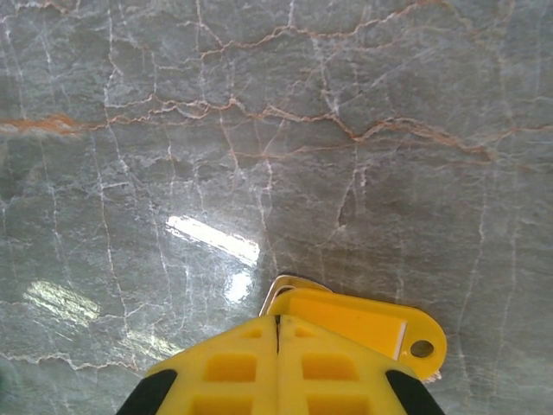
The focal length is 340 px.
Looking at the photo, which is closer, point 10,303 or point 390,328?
point 390,328

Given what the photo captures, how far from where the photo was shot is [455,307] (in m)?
0.089

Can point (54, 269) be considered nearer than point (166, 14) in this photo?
No

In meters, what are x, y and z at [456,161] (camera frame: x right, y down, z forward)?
(0.042, -0.010, 0.080)

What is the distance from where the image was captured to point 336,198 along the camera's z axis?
0.088 metres

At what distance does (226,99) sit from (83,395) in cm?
12.3

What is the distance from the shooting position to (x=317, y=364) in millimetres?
73

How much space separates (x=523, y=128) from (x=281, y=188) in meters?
0.058

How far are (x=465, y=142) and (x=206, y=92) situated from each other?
6.5 cm

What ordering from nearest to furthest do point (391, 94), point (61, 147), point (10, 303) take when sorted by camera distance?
point (391, 94), point (61, 147), point (10, 303)

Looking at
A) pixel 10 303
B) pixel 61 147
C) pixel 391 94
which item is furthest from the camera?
pixel 10 303

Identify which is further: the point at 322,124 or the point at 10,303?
the point at 10,303

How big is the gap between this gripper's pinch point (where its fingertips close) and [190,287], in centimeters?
3.2

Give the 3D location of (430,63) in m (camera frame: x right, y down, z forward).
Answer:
(0.034, -0.032, 0.076)

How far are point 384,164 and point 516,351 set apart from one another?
0.061 metres

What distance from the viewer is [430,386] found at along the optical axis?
0.096 metres

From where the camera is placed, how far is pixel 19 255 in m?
0.116

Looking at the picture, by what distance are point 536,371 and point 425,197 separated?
56 mm

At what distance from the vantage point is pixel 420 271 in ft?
0.290

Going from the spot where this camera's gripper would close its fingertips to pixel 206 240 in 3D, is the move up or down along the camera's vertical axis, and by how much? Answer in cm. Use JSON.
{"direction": "up", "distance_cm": 2.5}

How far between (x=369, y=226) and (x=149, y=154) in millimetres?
64

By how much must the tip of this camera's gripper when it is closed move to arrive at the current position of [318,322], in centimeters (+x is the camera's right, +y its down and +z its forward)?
(1.0, -0.3, 0.0)

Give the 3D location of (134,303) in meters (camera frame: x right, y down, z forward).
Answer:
(-0.048, 0.033, 0.111)

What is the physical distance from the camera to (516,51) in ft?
0.237

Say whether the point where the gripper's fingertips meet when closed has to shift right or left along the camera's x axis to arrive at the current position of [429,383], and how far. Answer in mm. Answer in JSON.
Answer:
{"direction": "right", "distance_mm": 42}

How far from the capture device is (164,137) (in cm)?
9.4

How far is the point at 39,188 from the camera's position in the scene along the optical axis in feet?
0.352
